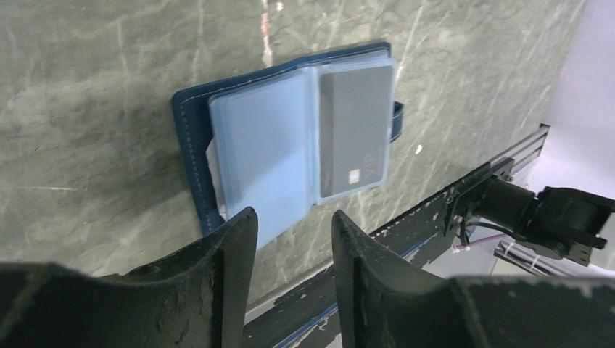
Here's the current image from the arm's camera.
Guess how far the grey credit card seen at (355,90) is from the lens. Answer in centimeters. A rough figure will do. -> around 19 centimeters
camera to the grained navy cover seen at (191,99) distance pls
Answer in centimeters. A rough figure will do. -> around 14 centimeters
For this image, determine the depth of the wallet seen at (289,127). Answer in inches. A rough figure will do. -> around 7 inches
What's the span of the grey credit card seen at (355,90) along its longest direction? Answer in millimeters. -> around 84 millimeters
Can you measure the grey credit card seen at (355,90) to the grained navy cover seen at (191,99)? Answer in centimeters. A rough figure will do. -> around 10 centimeters
